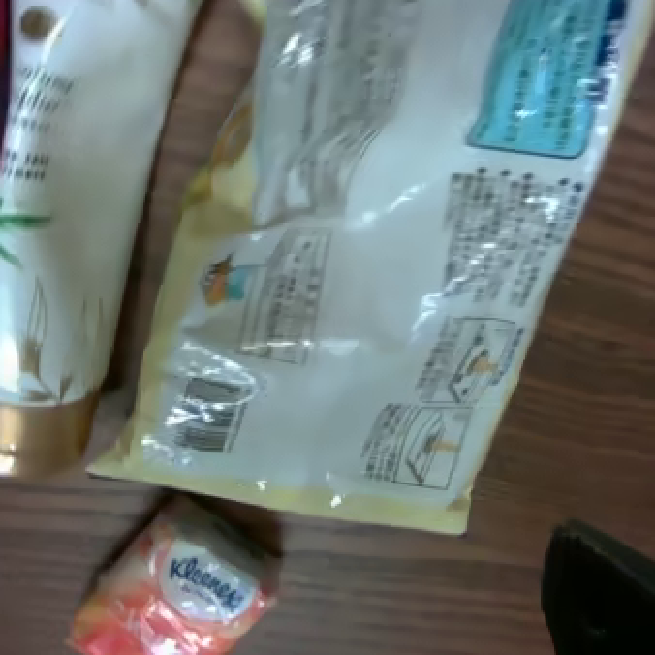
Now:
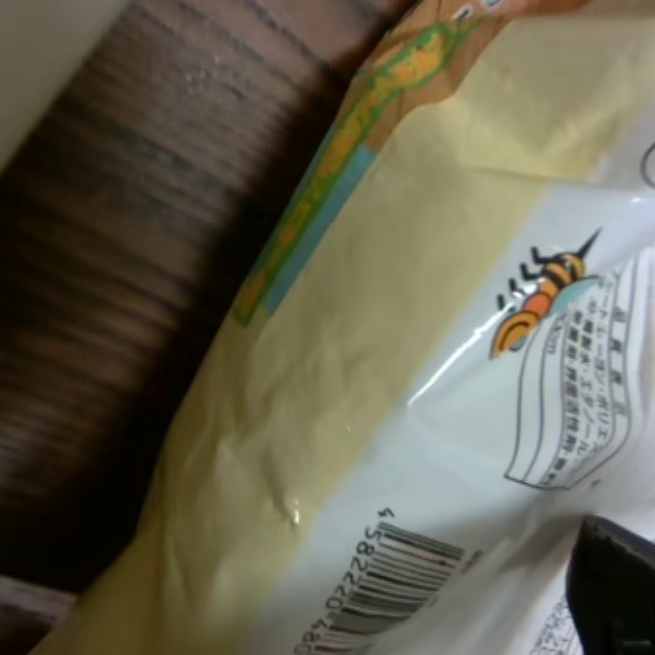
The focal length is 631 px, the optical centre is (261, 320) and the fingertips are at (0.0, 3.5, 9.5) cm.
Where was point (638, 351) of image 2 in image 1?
[329, 287]
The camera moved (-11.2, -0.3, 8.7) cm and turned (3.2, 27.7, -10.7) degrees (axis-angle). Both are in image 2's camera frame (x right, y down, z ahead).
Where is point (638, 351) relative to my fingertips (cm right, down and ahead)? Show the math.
Same point in image 1: (329, 287)
Lens distortion: small
Corrected for the turn = (329, 287) rotated by (-3.2, -27.7, 10.7) degrees = (16, 306)
Shift in x = 16 − 638 = -622 px
Pixels from centre = 16 − 261 = -245 px
Depth = (focal length × move right − pixels from centre × move ahead) / shift = (631 × (-11.2) − (-245) × 8.7) / (-622) = (-7067.2 − (-2131.5)) / (-622) = -4935.7 / (-622) = 7.9 cm
Right of the camera = (x − centre x) × depth / focal length = (638 − 261) × 7.9 / 631 = 4.7 cm
Down from the camera = (y − centre y) × depth / focal length = (351 − 320) × 7.9 / 631 = 0.4 cm
Offset = (right, down, depth) − fingertips = (4.7, 0.4, 7.9) − (0.0, 3.5, 9.5) = (4.7, -3.1, -1.6) cm
Between the fingers? no
